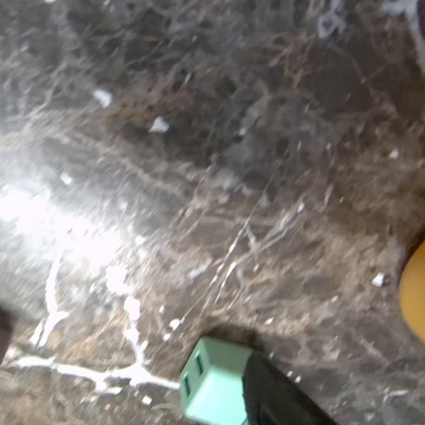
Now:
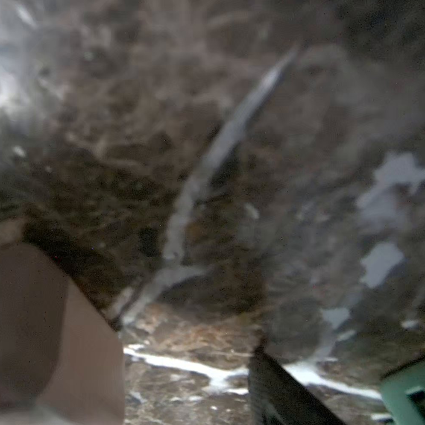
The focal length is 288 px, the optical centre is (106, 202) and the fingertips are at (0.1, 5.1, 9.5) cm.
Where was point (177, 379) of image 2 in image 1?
[78, 383]
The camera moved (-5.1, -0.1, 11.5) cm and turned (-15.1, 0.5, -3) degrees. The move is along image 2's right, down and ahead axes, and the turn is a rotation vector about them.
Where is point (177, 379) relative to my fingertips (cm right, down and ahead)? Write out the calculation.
Same point in image 1: (78, 383)
Lens distortion: small
Corrected for the turn = (78, 383) rotated by (15.1, -0.5, 3) degrees = (72, 289)
Parallax in x = 72 - 177 = -105 px
Pixels from centre = 72 - 106 = -34 px
Depth = (focal length * move right - pixels from centre * move ahead) / parallax = (288 * (-5.1) - (-34) * 11.5) / (-105) = (-1468.8 - (-391)) / (-105) = -1077.8 / (-105) = 10.3 cm
Right of the camera: about 2.5 cm
Down from the camera: about 5.9 cm
From the fingertips = (right, down, depth) - fingertips = (2.5, 5.9, 10.3) - (0.1, 5.1, 9.5) = (2.4, 0.8, 0.8) cm
If I closed now, would that point be between the fingertips? maybe
